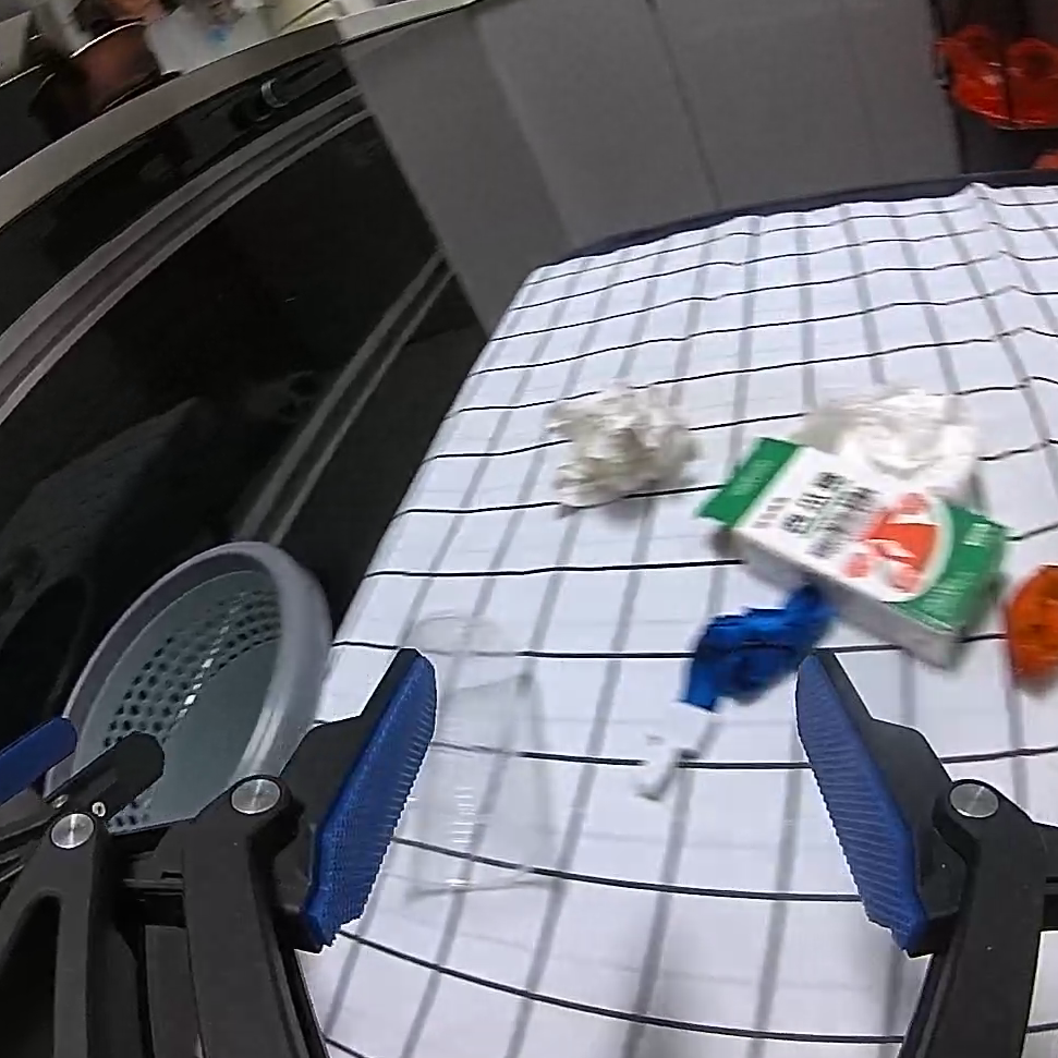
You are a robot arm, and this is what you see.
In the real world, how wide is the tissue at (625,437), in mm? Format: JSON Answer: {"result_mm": 60}
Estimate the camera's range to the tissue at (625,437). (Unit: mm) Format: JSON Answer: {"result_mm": 311}
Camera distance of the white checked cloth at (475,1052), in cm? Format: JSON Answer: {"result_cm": 17.0}
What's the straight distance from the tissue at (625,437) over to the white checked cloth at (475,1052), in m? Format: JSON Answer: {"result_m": 0.266}
